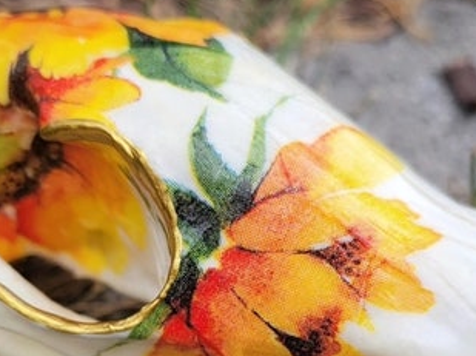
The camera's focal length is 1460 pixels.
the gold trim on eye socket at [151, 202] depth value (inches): 8.2
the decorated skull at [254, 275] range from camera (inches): 7.9
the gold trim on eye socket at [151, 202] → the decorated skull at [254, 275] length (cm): 1.9
